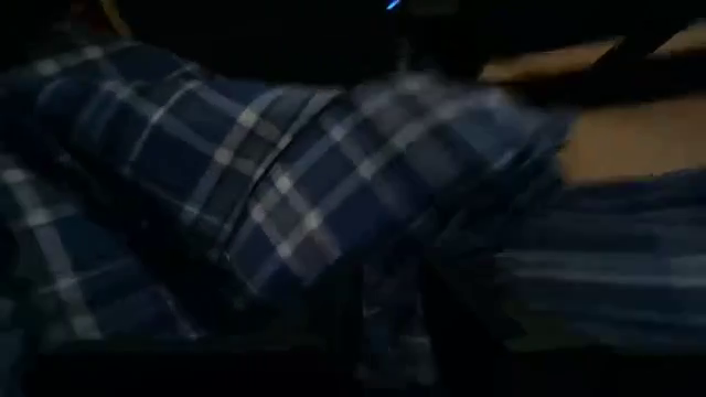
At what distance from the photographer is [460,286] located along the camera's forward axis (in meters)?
0.077

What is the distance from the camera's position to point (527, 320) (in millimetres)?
64

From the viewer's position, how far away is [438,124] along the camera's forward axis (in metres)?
0.090

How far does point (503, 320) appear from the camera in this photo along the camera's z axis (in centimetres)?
6.3

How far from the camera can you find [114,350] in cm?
3.5

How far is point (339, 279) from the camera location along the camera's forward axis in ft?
0.268

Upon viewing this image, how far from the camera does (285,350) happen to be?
0.113 feet
